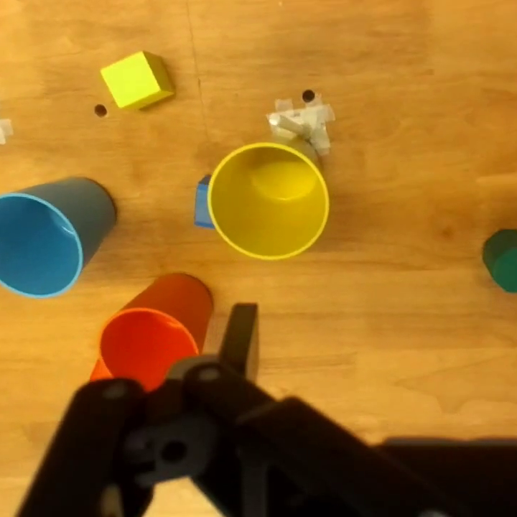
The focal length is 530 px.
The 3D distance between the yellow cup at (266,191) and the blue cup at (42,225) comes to 7.3 inches.
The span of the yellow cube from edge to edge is 1.6 inches.
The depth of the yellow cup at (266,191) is 16.1 inches.
